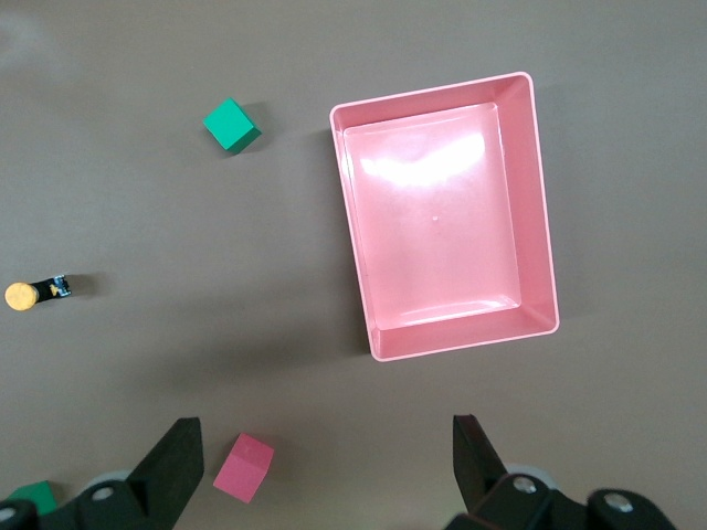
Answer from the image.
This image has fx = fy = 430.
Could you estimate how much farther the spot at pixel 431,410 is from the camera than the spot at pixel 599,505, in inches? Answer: About 22.3 in.
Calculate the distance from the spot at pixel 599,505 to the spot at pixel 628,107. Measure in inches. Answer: About 25.6 in, straight-line.
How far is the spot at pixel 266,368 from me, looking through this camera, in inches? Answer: 25.8 in from the camera.
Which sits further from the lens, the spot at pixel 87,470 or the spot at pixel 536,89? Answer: Probably the spot at pixel 87,470.
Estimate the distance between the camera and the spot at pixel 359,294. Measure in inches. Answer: Its depth is about 25.1 in.
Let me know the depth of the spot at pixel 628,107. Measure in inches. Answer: Roughly 23.1 in from the viewpoint.
